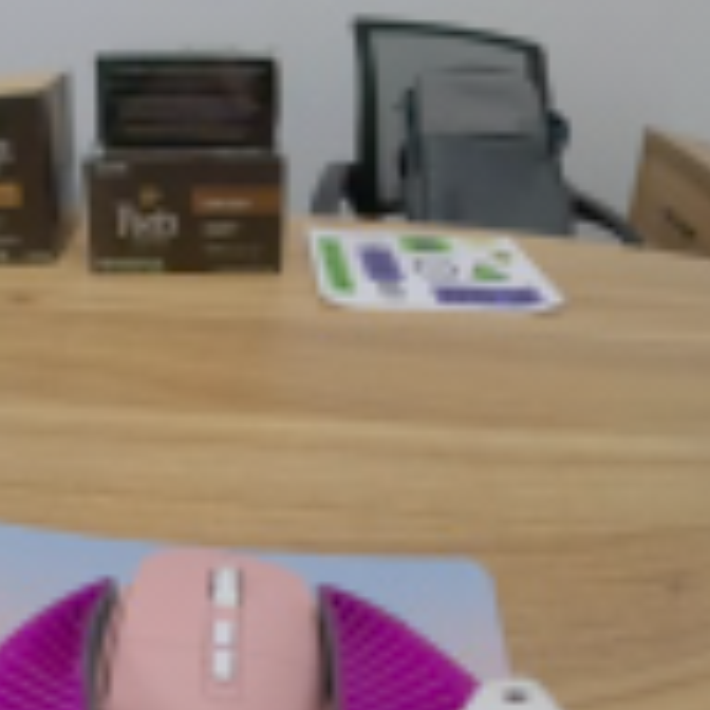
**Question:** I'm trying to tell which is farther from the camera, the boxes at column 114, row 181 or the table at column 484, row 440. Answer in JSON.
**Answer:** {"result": "boxes"}

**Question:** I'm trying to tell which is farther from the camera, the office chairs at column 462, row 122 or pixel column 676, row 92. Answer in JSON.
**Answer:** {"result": "pixel column 676, row 92"}

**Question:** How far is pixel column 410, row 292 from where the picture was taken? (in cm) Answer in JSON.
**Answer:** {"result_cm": 50.3}

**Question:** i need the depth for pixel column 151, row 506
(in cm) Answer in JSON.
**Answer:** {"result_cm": 29.2}

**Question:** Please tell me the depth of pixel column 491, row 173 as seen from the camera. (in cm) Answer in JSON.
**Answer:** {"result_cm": 112.7}

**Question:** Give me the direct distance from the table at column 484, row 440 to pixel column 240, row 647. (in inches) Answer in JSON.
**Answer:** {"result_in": 10.2}

